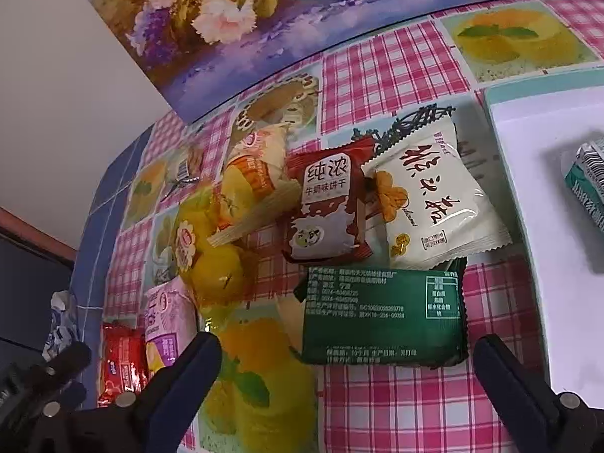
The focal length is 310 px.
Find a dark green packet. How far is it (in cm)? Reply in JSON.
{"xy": [395, 317], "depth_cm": 12.4}
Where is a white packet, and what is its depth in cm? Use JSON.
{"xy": [437, 211], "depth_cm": 15.1}
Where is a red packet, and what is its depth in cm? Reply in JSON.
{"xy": [327, 229], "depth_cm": 16.9}
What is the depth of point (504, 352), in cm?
8.7
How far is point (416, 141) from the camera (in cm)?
17.1
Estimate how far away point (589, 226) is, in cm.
12.2
